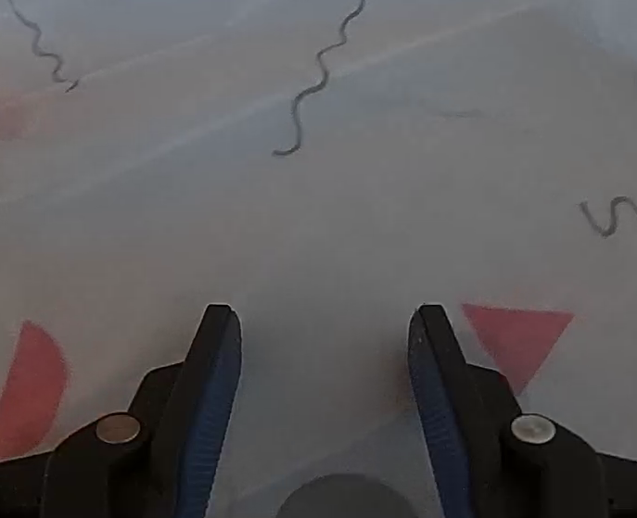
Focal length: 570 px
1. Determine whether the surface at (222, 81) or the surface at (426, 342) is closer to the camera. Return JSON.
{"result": "surface at (426, 342)"}
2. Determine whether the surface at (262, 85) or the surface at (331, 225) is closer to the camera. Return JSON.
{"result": "surface at (331, 225)"}
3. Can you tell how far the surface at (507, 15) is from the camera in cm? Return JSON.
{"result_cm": 18.2}
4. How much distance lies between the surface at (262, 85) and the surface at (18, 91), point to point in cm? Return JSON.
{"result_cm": 8.9}
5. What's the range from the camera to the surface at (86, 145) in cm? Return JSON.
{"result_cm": 15.9}
